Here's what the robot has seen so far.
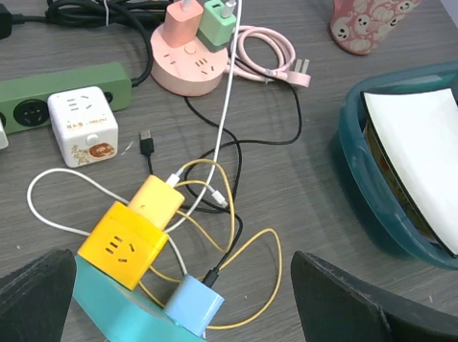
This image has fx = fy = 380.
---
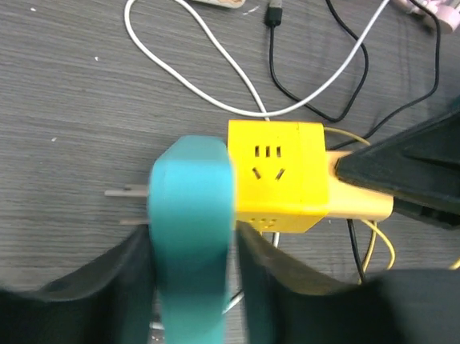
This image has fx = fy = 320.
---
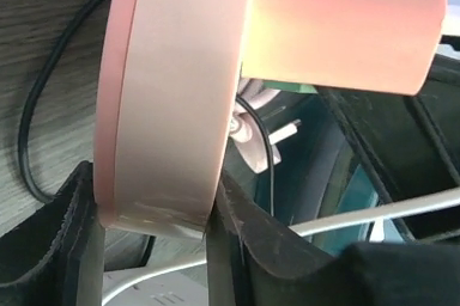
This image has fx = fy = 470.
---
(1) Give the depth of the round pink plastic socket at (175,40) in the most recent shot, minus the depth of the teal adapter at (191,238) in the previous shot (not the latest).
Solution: -0.9 in.
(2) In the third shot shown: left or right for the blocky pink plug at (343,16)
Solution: Right.
